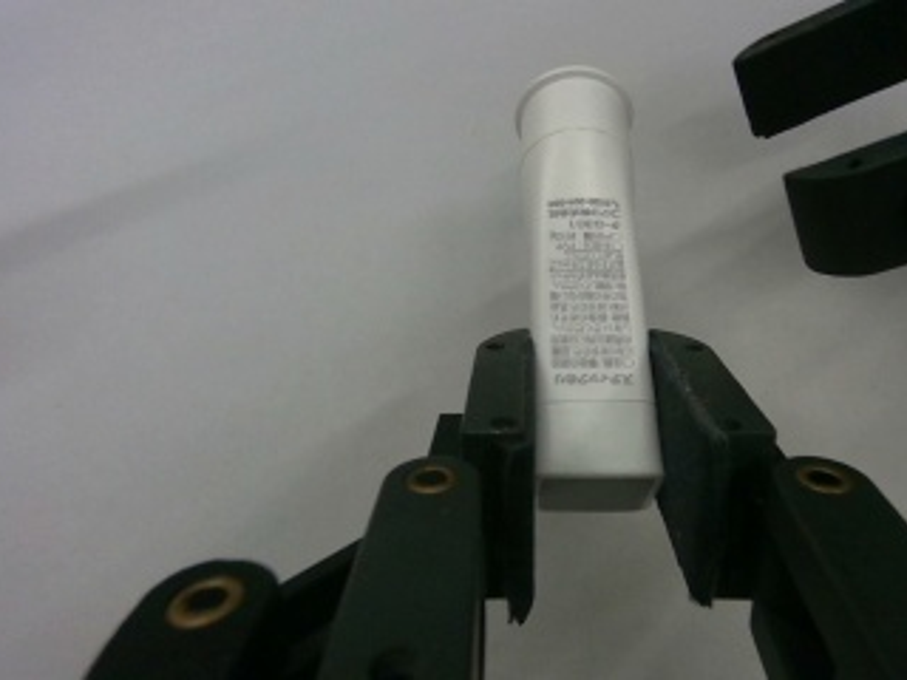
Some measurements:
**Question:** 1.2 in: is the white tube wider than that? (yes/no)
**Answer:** No

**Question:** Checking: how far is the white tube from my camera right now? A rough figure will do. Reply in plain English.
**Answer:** Roughly 3 in.

